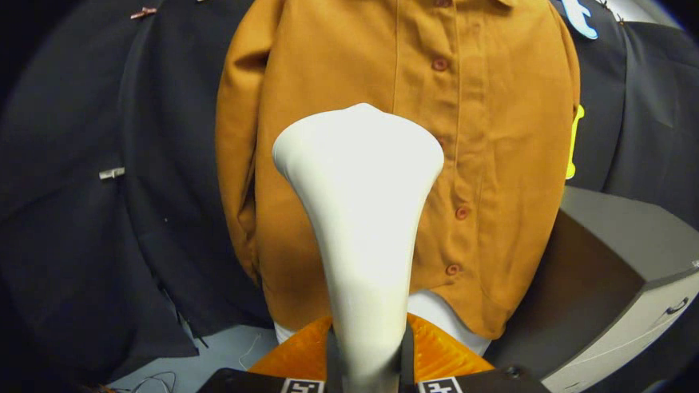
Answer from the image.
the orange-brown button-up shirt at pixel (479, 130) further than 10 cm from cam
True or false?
true

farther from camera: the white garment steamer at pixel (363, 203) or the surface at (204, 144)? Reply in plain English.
In this photo, of the white garment steamer at pixel (363, 203) and the surface at (204, 144), the more distant one is the surface at (204, 144).

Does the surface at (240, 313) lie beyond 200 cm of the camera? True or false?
false

